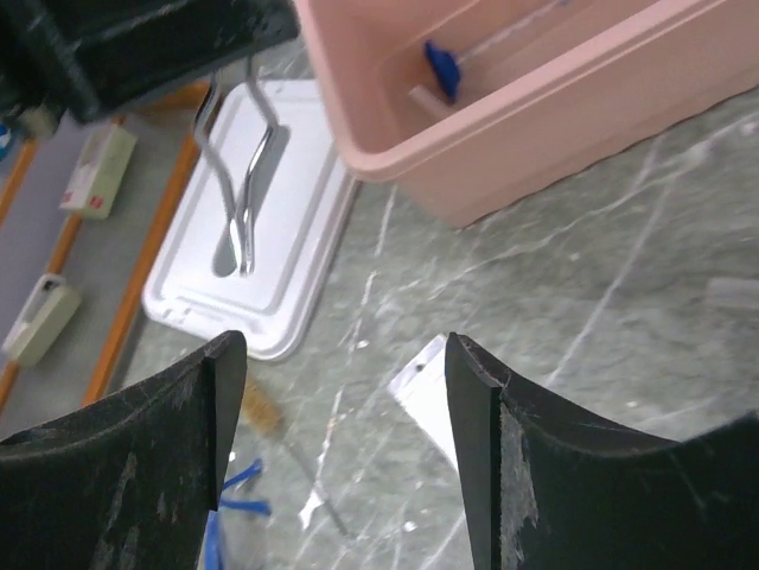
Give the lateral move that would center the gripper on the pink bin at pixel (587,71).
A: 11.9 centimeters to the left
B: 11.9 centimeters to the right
B

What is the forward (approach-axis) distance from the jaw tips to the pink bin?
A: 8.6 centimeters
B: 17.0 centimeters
B

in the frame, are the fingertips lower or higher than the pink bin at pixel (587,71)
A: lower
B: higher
A

